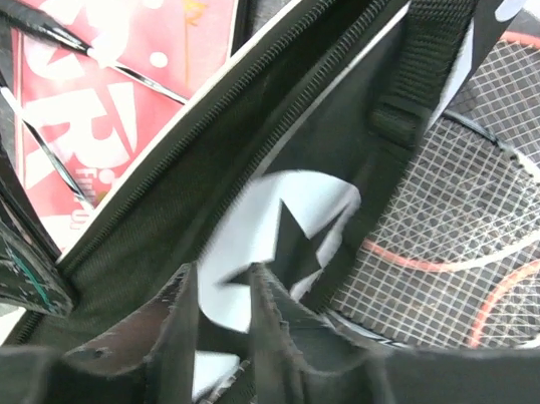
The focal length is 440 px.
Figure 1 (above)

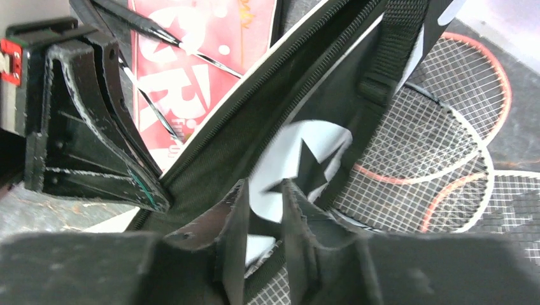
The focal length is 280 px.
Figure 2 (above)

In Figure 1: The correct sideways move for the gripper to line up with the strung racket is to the right.
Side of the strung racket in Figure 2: right.
